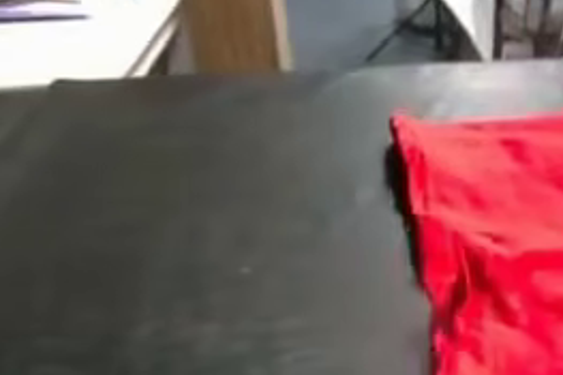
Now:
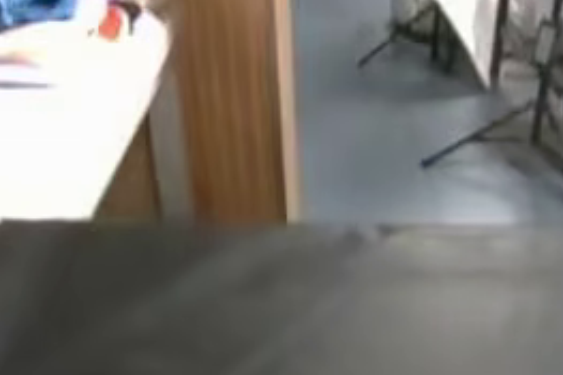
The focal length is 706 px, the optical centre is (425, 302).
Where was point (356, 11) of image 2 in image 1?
[361, 15]
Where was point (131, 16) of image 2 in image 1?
out of view
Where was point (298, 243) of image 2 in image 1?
[279, 79]
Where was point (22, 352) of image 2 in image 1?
[77, 138]
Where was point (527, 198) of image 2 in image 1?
hidden
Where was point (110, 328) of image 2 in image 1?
[139, 126]
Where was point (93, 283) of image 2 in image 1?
[125, 107]
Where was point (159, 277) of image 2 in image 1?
[174, 101]
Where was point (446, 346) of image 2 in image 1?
[386, 120]
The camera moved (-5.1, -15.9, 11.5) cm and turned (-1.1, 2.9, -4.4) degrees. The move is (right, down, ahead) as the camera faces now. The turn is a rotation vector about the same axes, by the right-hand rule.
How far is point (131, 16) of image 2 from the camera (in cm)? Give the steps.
Match in image 1: out of view, so can't triangulate
Depth ≈ 73.8 cm
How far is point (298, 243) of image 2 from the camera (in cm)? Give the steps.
Match in image 1: (279, 79)
Lens distortion: small
With the camera's turn undone = (279, 79) rotated by (1.1, -2.9, 4.4) degrees = (259, 49)
Parallax in y = 49 - 243 = -194 px
Pixels from centre = 49 - 302 = -253 px
Depth = (focal length × move down - pixels from centre × move ahead) / parallax = (706 × (-15.9) - (-253) × 11.5) / (-194) = (-11225.4 - (-2909.5)) / (-194) = -8315.9 / (-194) = 42.9 cm
